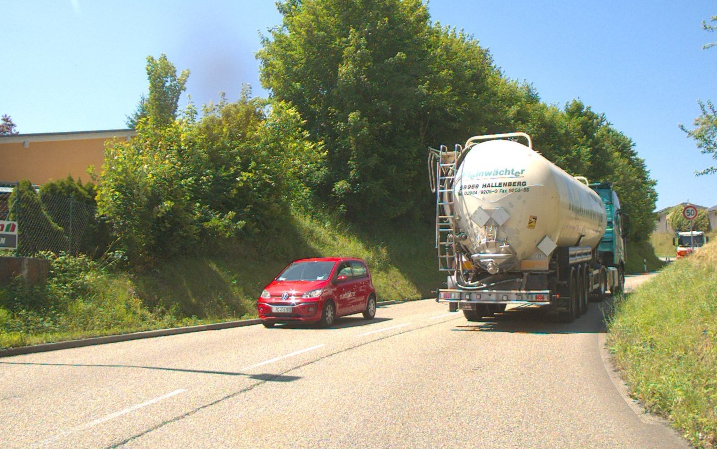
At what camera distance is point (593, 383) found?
925cm

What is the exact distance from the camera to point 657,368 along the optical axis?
27.7 feet

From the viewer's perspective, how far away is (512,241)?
14.9m

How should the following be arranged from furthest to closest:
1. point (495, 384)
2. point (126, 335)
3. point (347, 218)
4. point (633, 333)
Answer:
point (347, 218), point (126, 335), point (633, 333), point (495, 384)

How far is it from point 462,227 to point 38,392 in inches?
351

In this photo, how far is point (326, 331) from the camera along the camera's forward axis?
16.1m

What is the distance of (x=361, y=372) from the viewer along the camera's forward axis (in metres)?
10.3

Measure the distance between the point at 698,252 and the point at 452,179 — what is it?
7113 millimetres

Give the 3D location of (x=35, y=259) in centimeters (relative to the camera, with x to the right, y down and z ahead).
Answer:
(-675, 68, 1584)

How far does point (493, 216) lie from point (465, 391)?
651cm

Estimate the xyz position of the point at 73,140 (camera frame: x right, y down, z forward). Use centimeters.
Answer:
(-1033, -289, 2754)

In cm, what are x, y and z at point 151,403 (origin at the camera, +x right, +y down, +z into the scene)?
(-226, 186, 826)

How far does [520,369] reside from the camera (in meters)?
10.4

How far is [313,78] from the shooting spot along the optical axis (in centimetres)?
3299

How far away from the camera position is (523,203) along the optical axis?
14.9m

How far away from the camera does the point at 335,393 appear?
8806 millimetres

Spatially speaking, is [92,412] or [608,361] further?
[608,361]

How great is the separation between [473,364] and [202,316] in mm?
8595

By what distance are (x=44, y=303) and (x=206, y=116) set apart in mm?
11556

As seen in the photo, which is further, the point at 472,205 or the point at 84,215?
the point at 84,215

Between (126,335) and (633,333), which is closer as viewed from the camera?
(633,333)

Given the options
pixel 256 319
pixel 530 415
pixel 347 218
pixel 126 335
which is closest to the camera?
pixel 530 415

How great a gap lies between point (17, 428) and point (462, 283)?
9.94 meters
